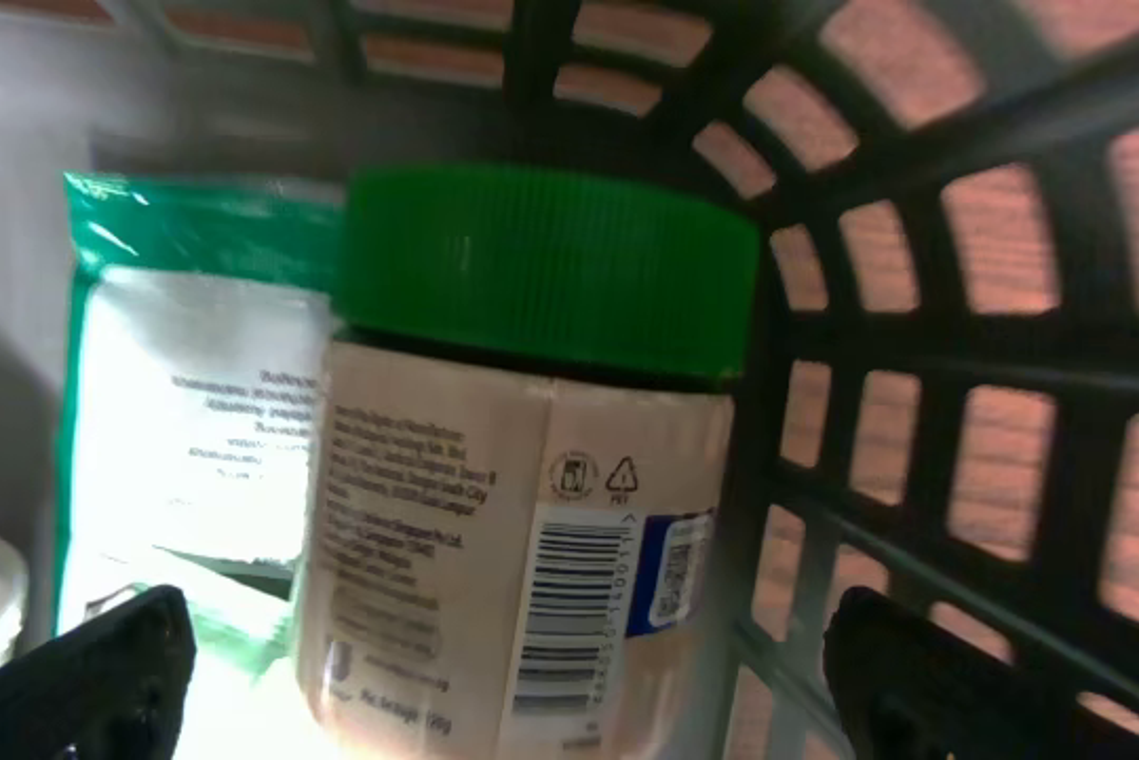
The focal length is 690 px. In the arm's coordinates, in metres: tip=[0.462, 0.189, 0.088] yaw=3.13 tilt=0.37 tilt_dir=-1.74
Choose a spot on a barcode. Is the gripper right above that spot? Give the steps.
Barcode: at (553, 613)
Going straight down, the gripper lands at: (499, 623)
Gap right in the image ≈ 0.006 m
Gap up in the image ≈ 0.006 m
Image right, in the arm's axes = (cos(yaw), sin(yaw)) = (cos(3.13), sin(3.13)) = (-1.000, 0.012)
Image up, in the arm's axes = (-sin(yaw), cos(yaw)) = (-0.012, -1.000)
Move = gap right · image right + gap up · image up = 0.006 · (-1.000, 0.012) + 0.006 · (-0.012, -1.000) = (-0.006, -0.006) m
Goal = tip + move = (0.462, 0.189) + (-0.006, -0.006) = (0.456, 0.183) m
Distance to move = √((-0.006)² + (-0.006)²) = 0.008 m
Lined up (within 0.02 m)? 0.008 < 0.02, so yes
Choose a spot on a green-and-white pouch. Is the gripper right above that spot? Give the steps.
Green-and-white pouch: at (199, 402)
Going straight down, the gripper lands at: (499, 623)
Gap right in the image ≈ -0.059 m
Gap up in the image ≈ 0.024 m
Image right, in the arm's axes = (cos(yaw), sin(yaw)) = (cos(3.13), sin(3.13)) = (-1.000, 0.012)
Image up, in the arm's axes = (-sin(yaw), cos(yaw)) = (-0.012, -1.000)
Move = gap right · image right + gap up · image up = -0.059 · (-1.000, 0.012) + 0.024 · (-0.012, -1.000) = (0.059, -0.025) m
Goal = tip + move = (0.462, 0.189) + (0.059, -0.025) = (0.521, 0.164) m
Distance to move = √(0.059² + (-0.025)²) = 0.064 m
Lined up (within 0.02 m)? 0.064 ≥ 0.02, so no
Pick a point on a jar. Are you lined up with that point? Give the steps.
Jar: at (534, 486)
Going straight down, the gripper lands at: (499, 623)
Gap right in the image ≈ 0.004 m
Gap up in the image ≈ 0.022 m
Image right, in the arm's axes = (cos(yaw), sin(yaw)) = (cos(3.13), sin(3.13)) = (-1.000, 0.012)
Image up, in the arm's axes = (-sin(yaw), cos(yaw)) = (-0.012, -1.000)
Move = gap right · image right + gap up · image up = 0.004 · (-1.000, 0.012) + 0.022 · (-0.012, -1.000) = (-0.004, -0.022) m
Goal = tip + move = (0.462, 0.189) + (-0.004, -0.022) = (0.458, 0.167) m
Distance to move = √((-0.004)² + (-0.022)²) = 0.022 m
Lined up (within 0.02 m)? 0.022 ≥ 0.02, so no
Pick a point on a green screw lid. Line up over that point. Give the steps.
Green screw lid: at (545, 267)
Going straight down, the gripper lands at: (499, 623)
Gap right in the image ≈ 0.004 m
Gap up in the image ≈ 0.048 m
Image right, in the arm's axes = (cos(yaw), sin(yaw)) = (cos(3.13), sin(3.13)) = (-1.000, 0.012)
Image up, in the arm's axes = (-sin(yaw), cos(yaw)) = (-0.012, -1.000)
Move = gap right · image right + gap up · image up = 0.004 · (-1.000, 0.012) + 0.048 · (-0.012, -1.000) = (-0.005, -0.048) m
Goal = tip + move = (0.462, 0.189) + (-0.005, -0.048) = (0.457, 0.141) m
Distance to move = √((-0.005)² + (-0.048)²) = 0.048 m
Lined up already (within 0.02 m)? 0.048 ≥ 0.02, so no
